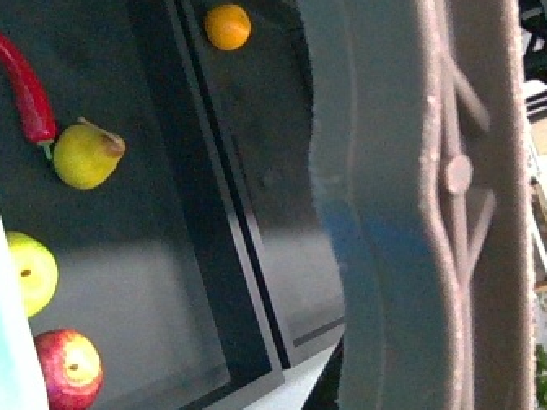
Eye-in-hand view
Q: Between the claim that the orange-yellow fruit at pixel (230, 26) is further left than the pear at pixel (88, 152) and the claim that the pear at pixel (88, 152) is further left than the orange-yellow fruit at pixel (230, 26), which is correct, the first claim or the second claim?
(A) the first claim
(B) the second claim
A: B
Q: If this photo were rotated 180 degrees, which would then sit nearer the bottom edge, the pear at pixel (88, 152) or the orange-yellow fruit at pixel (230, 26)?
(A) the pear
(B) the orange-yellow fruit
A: B
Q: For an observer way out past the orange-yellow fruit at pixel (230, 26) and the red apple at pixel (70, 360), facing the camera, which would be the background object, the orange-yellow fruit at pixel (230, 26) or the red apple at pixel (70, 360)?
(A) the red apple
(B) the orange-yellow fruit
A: A
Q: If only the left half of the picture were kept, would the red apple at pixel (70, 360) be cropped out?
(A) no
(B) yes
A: A
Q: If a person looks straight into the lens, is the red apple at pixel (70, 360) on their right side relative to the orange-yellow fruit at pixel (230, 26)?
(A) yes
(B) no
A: A
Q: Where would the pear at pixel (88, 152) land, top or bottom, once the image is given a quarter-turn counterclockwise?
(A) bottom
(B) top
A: A
